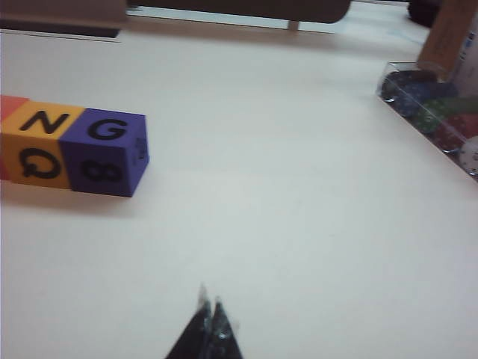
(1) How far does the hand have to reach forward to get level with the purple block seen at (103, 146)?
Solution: About 16.8 cm.
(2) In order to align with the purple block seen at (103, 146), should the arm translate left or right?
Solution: Left.
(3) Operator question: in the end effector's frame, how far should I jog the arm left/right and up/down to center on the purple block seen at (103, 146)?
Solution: Left by 10.1 cm / down by 3.2 cm.
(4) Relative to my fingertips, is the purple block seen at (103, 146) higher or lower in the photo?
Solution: Higher.
